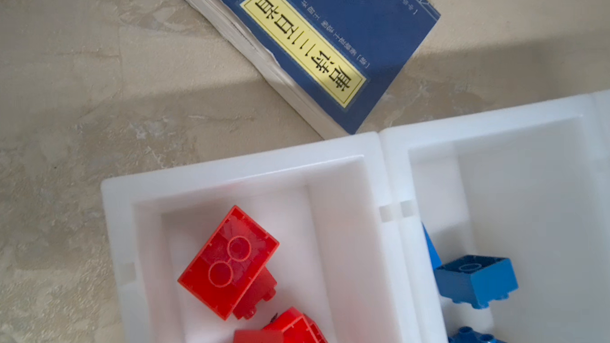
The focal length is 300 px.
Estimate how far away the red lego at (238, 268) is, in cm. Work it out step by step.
Actual size ≈ 4.7 cm
Edge pixels: (208, 305), (268, 233)
Size in the image = sqrt((268 - 208)^2 + (305 - 233)^2) = 94 px
Depth = focal length * actual size / size in the image = 300 * 4.7 / 94 = 15.0 cm
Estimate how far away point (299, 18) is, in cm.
19.9
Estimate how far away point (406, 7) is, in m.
0.218
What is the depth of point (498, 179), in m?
0.198
